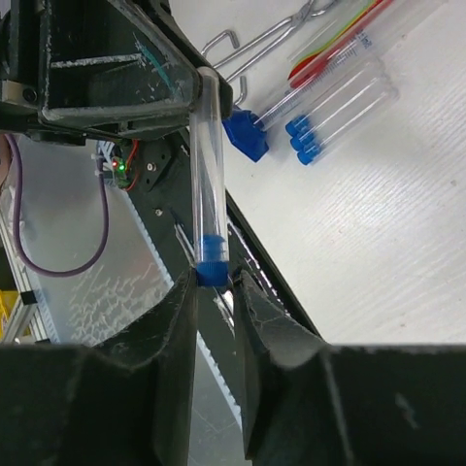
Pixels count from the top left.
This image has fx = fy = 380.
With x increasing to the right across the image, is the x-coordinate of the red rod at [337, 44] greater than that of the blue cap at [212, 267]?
Yes.
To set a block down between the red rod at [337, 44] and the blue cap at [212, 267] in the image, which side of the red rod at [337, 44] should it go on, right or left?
Left.
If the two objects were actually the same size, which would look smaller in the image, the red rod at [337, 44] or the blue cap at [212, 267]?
The red rod.
